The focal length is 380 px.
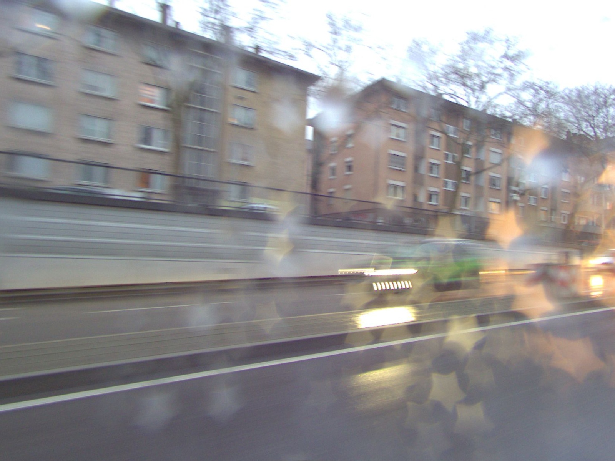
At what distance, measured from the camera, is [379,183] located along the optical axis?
35242 mm

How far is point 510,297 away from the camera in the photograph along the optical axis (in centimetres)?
934

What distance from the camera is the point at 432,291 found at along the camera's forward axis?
945cm

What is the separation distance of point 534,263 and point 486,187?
3674 centimetres

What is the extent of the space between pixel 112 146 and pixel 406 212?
25825 mm

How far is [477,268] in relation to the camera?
411 inches

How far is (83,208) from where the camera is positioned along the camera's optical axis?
11.5m

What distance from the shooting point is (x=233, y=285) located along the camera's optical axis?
13.5 metres

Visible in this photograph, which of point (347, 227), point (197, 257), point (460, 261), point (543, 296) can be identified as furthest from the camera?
point (347, 227)

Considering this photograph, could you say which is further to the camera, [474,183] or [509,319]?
[474,183]

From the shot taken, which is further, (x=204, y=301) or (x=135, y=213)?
(x=204, y=301)

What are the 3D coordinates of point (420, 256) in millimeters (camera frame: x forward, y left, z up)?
(9555, -2853, -621)

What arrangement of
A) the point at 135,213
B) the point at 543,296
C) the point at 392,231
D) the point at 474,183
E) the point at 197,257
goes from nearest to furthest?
the point at 543,296
the point at 135,213
the point at 197,257
the point at 392,231
the point at 474,183

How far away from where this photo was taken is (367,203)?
1424 inches

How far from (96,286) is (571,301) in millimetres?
12471

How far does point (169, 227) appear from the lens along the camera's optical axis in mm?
12731

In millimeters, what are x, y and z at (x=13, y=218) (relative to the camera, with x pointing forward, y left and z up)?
(10639, 8301, 337)

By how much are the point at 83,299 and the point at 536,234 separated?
12658 mm

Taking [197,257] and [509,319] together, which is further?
[197,257]

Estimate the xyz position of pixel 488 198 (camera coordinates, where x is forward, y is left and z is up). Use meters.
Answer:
(43.09, -20.56, 3.48)

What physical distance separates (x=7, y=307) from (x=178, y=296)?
458 cm

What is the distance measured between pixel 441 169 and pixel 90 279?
3532 cm

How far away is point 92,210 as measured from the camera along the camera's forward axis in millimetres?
11598
